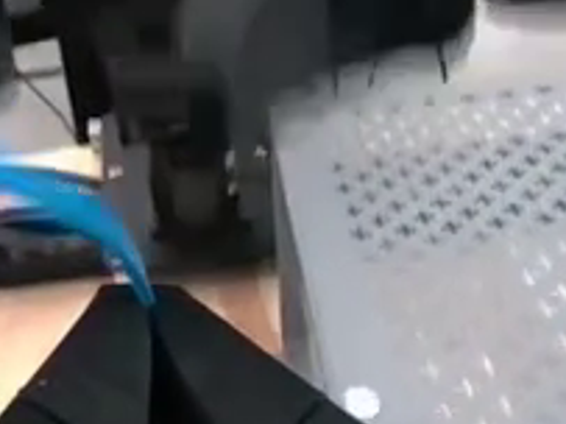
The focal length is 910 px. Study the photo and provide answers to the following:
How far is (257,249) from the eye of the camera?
586 millimetres

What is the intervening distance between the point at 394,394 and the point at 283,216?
0.130 meters

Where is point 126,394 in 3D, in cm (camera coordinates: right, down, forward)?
(-1.3, 1.5, 7.4)

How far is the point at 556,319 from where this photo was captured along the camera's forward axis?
12.17 inches

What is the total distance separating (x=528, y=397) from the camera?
0.283 metres

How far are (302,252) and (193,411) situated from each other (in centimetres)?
26.6

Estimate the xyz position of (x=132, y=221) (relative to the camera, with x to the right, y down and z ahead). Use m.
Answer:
(-0.101, 0.007, 0.605)

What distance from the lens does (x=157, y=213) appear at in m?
0.605

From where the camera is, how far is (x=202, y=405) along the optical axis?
7.6 centimetres

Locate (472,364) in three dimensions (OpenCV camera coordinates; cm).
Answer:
(5.4, 4.5, 29.4)

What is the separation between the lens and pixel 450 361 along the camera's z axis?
29.5cm

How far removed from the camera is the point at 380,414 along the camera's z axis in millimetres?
278

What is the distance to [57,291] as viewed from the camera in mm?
579

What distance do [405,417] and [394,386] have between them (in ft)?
0.038

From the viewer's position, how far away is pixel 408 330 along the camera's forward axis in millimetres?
307
